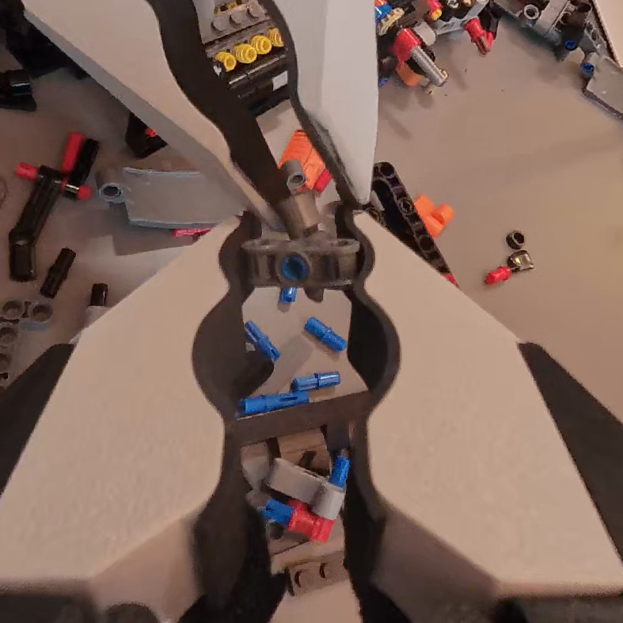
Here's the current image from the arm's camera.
Operator: Find the distance between the table at x=608, y=341 and the spot at x=297, y=477. Tell me briefly.
Robot: roughly 15.3 cm
Operator: Depth to the short dark grey beam at x=299, y=256, please. Tell me briefly.
Robot: Somewhere near 11.7 cm.
Operator: Let me know whether the table at x=608, y=341 is farther from the camera than 16 cm. Write 1 for yes and 0 for no.
Robot: 1
Operator: Guess how far the spot at x=527, y=320 is from the lens. Tell me briefly.
Robot: Around 25.7 cm.
Operator: How far off is the spot at x=99, y=234 from whoever took this picture? Tell me briefly.
Robot: Looks like 20.8 cm.
Operator: depth from camera for the spot at x=451, y=382
Tell me briefly.
Robot: Close to 8.8 cm.
Operator: Which is closer to the camera if you compare the spot at x=297, y=477 and the spot at x=524, y=294? Tell me briefly.
Robot: It looks like the spot at x=297, y=477 is nearer.
Operator: What's the depth of the spot at x=1, y=74 in this frame? Tell me briefly.
Robot: It's 20.8 cm away.
